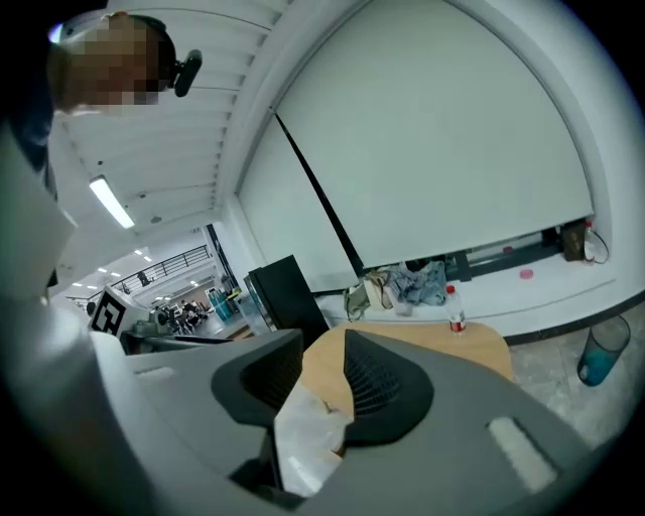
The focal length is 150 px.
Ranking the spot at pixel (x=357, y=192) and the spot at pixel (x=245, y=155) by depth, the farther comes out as the spot at pixel (x=245, y=155).
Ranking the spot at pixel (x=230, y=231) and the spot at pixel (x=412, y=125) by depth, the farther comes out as the spot at pixel (x=230, y=231).
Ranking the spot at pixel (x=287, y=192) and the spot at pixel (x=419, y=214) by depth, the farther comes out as the spot at pixel (x=287, y=192).
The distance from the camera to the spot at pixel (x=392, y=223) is 102.7 cm.
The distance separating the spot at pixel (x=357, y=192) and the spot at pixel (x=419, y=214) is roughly 49.0 cm.
